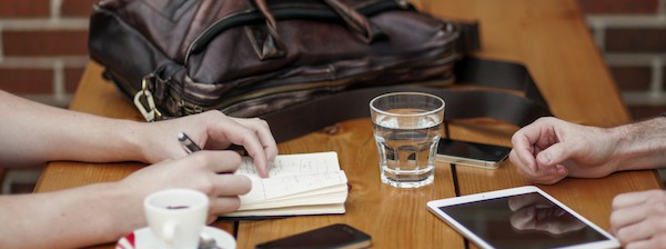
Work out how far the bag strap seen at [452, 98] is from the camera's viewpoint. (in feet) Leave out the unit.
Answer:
6.6
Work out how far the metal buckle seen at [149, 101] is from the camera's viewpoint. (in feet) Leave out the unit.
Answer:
6.4
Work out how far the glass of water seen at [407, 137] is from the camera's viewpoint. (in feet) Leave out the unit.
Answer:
5.8
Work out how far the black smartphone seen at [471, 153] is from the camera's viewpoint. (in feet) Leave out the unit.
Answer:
6.1
